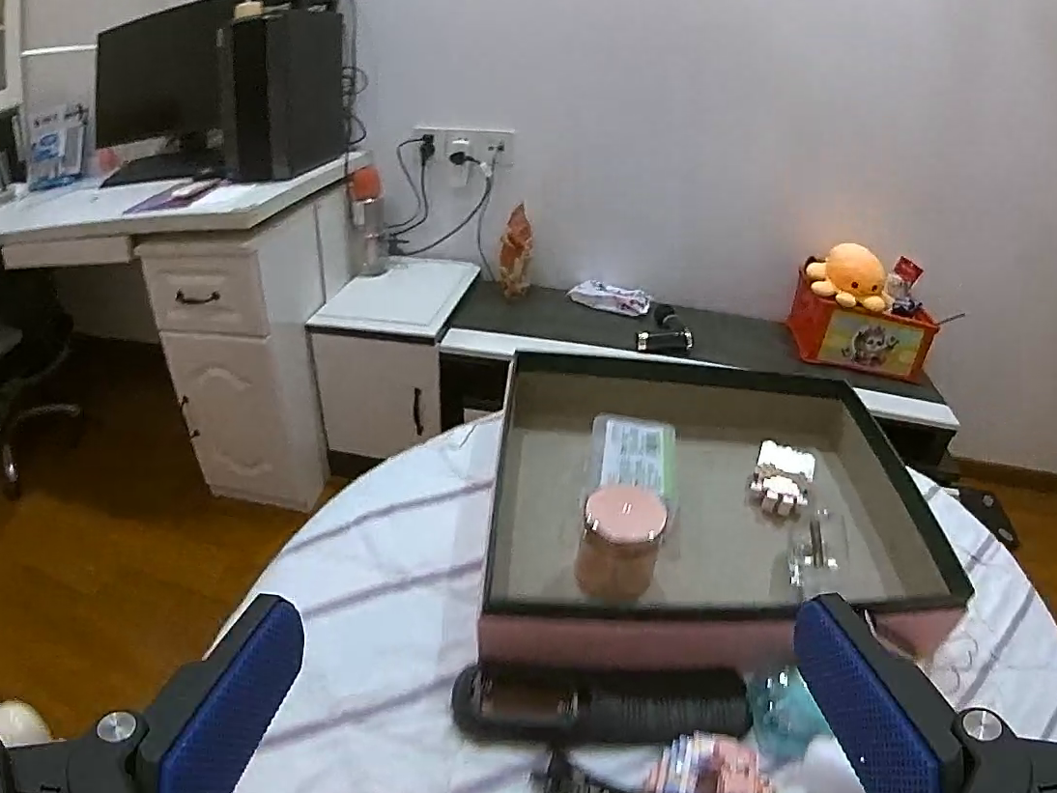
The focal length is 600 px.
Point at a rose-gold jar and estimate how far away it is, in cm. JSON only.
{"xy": [624, 517], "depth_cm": 31.7}
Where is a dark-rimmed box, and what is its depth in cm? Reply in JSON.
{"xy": [699, 630], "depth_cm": 27.5}
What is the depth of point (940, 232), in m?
1.25
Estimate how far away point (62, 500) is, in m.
1.25
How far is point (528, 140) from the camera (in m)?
1.30
